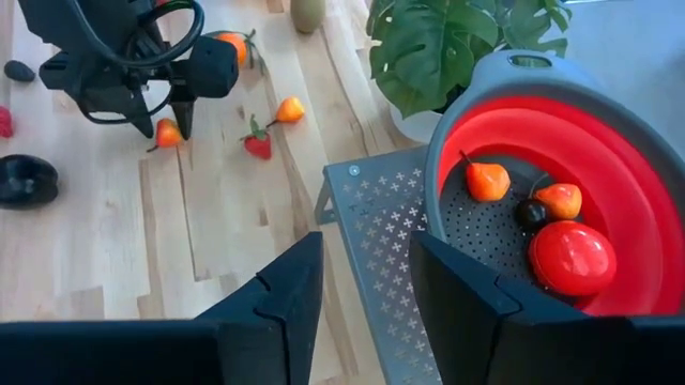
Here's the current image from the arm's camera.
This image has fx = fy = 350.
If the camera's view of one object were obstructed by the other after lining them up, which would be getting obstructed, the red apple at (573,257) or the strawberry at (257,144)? the strawberry
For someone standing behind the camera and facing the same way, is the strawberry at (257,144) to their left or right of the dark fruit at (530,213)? left
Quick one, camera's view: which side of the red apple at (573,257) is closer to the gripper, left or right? left
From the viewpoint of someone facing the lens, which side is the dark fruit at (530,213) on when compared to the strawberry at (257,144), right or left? left
